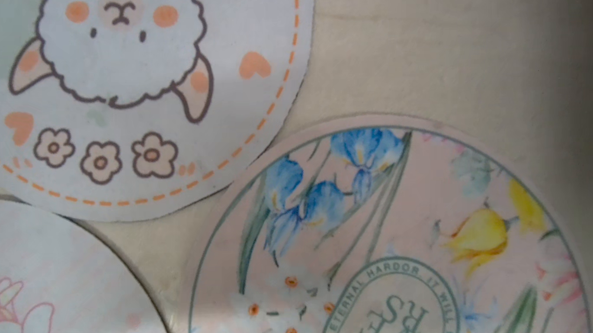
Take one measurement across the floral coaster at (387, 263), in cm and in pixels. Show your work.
True size ≈ 17.3 cm
Opposite edges: (190, 291), (583, 291)
Apparent size = 583 - 190 = 393 px
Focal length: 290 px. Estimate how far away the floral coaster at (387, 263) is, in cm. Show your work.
Depth = focal length × true size / apparent size = 290 × 17.3 / 393 = 12.8 cm
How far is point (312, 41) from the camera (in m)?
0.14
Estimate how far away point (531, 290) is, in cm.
12.8
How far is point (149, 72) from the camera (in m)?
0.14
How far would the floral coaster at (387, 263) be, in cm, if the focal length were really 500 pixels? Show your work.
Depth = focal length × true size / apparent size = 500 × 17.3 / 393 = 22.0 cm
